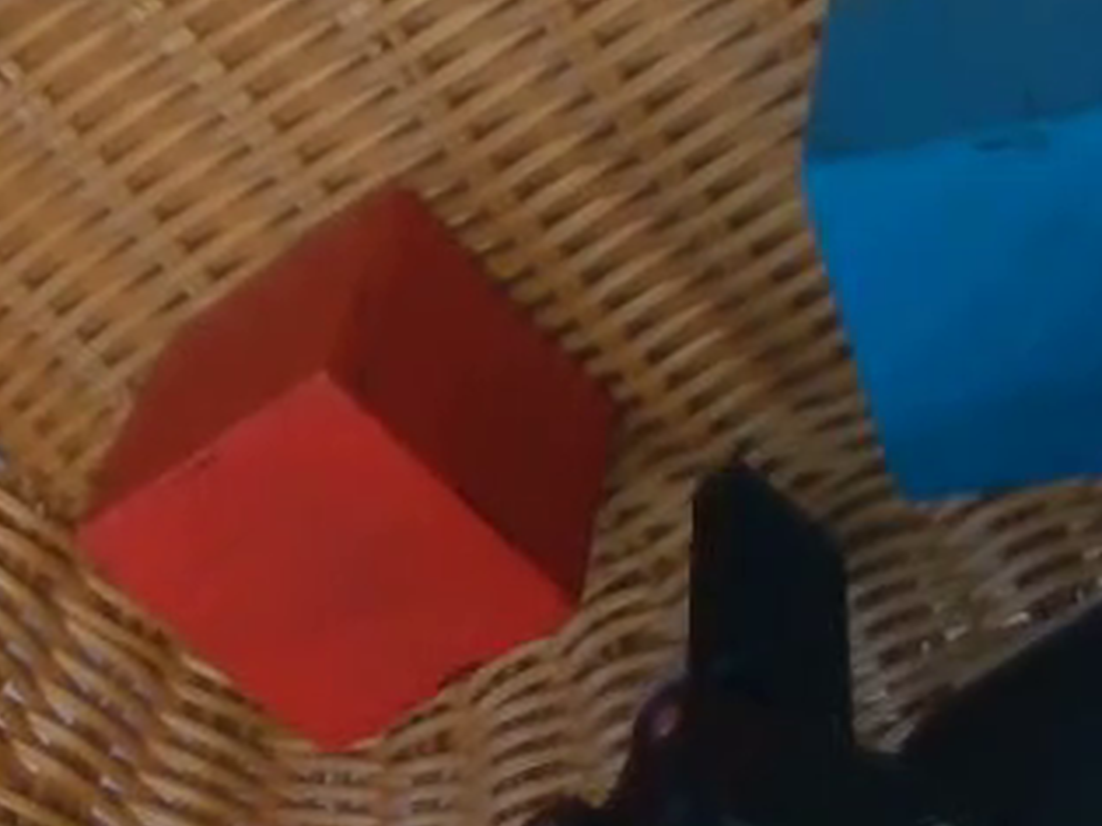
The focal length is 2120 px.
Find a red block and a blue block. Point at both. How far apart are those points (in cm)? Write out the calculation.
Red block: pixel (348, 491), depth ≈ 27.4 cm
Blue block: pixel (1026, 134), depth ≈ 23.5 cm
Difference across the image ≈ 9.1 cm
Depth difference = 27.4 − 23.5 = 3.9 cm
Distance = √(difference across the image² + depth difference²) = √(9.1² + 3.9²) = 9.9 cm
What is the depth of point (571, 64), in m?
0.291
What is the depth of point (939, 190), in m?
0.240
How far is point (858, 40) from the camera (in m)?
0.262
